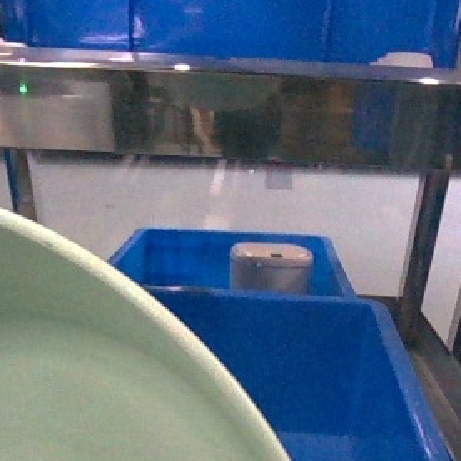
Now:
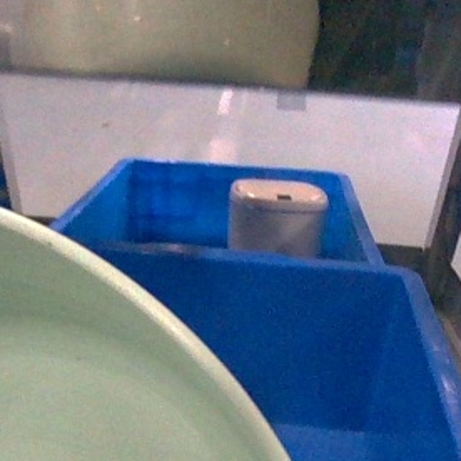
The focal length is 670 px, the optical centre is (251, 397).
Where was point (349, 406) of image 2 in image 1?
[334, 416]
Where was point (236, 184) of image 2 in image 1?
[235, 246]
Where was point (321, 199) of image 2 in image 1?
[307, 256]
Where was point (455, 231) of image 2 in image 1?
[421, 281]
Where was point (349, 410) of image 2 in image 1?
[334, 418]
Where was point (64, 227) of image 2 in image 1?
hidden
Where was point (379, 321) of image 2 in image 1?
[355, 344]
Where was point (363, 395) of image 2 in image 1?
[344, 405]
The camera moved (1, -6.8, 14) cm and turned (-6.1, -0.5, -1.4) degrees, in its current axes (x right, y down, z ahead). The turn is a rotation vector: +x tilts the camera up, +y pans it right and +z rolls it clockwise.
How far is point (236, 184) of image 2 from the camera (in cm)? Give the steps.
In image 1: (235, 246)
Lens distortion: small
Without the rotation = (235, 246) rotated by (6.1, 0.5, 1.4) degrees = (245, 169)
Disparity in y = 169 - 184 = -15 px
Pixels from centre = 169 - 397 = -228 px
Depth = (focal length · move down - pixels from centre · move ahead) / disparity = (670 · (-6.8) - (-228) · 14) / (-15) = (-4556 - (-3192)) / (-15) = -1364 / (-15) = 90.9 cm
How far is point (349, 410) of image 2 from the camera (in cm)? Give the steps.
In image 1: (334, 418)
Lens distortion: small
Without the rotation = (334, 418) rotated by (6.1, 0.5, 1.4) degrees = (340, 349)
Disparity in y = 349 - 410 = -61 px
Pixels from centre = 349 - 397 = -48 px
Depth = (focal length · move down - pixels from centre · move ahead) / disparity = (670 · (-6.8) - (-48) · 14) / (-61) = (-4556 - (-672)) / (-61) = -3884 / (-61) = 63.7 cm
